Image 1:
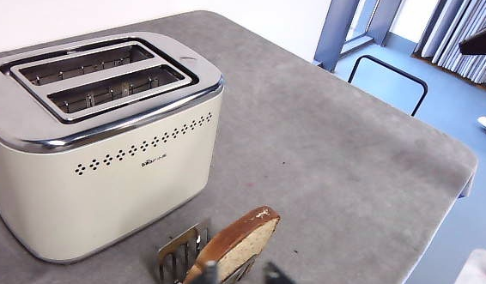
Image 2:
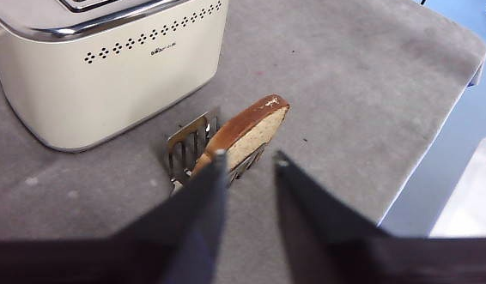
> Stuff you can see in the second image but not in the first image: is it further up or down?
down
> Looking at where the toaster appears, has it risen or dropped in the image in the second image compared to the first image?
risen
